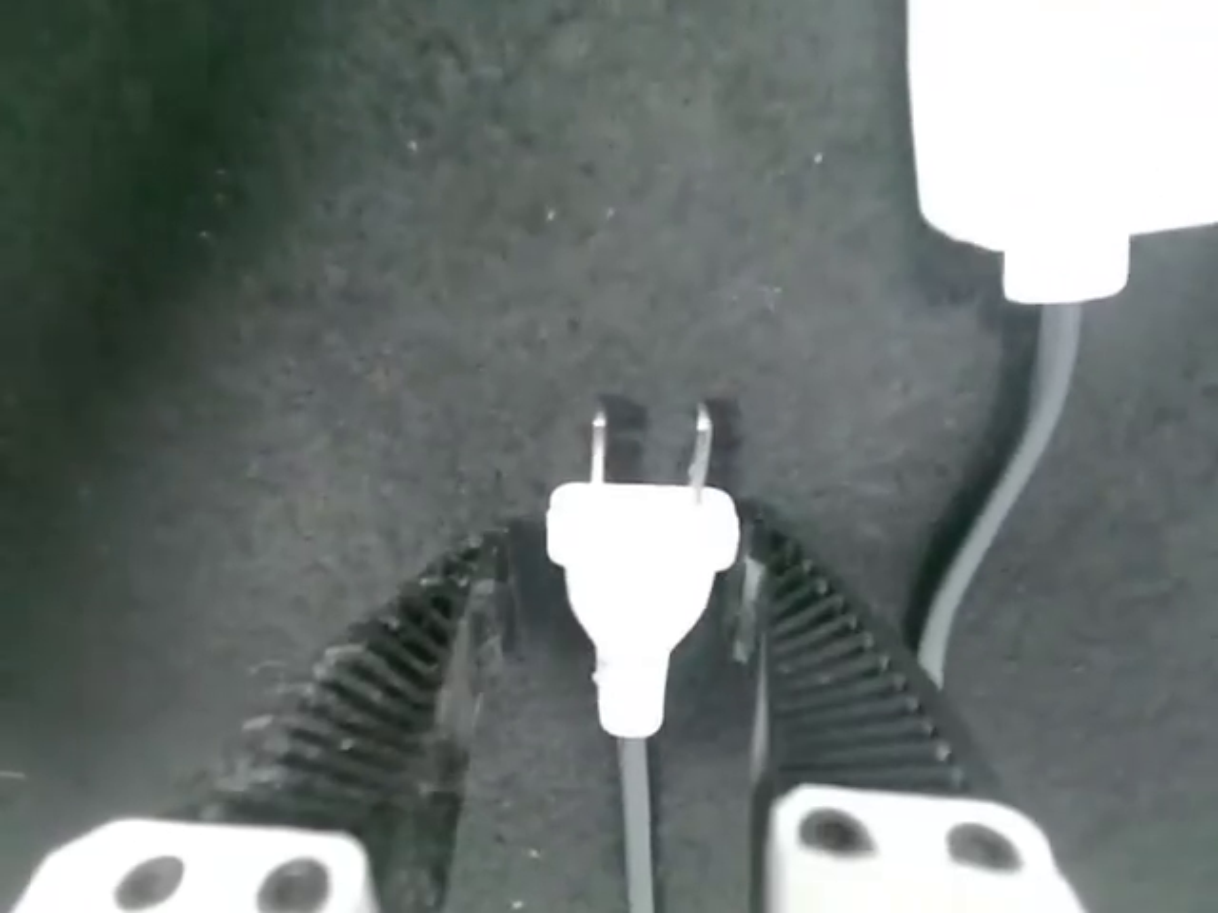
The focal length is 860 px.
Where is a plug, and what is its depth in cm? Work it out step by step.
Location: (640, 552)
Edge pixels: (568, 589), (737, 542)
Size in pixels = sqrt((737 - 568)**2 + (589 - 542)**2) = 175 px
Physical size ~ 2.3 cm
Depth = focal length * physical size / size in pixels = 860 * 2.3 / 175 = 11.3 cm
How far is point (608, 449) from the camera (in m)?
0.115
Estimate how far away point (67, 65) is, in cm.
9.6
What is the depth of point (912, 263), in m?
0.103
